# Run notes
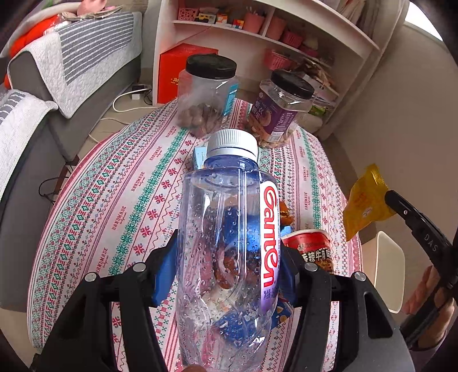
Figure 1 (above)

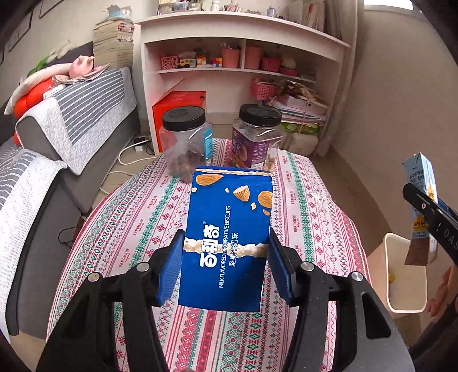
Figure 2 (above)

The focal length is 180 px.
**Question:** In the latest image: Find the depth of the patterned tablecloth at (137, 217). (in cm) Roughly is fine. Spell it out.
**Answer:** Thirty-four centimetres

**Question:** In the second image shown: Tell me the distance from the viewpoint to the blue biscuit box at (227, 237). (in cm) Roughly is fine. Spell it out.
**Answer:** Eleven centimetres

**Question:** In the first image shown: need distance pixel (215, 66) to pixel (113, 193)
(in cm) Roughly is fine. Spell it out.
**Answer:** Twenty-seven centimetres

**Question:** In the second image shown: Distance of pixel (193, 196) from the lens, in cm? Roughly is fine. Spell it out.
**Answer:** Twelve centimetres

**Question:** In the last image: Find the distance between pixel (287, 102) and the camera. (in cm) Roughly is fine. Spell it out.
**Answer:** Eighty centimetres

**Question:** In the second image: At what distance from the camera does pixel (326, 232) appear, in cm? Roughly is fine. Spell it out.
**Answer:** Thirty-three centimetres

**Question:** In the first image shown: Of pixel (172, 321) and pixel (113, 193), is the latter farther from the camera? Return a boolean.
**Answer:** True

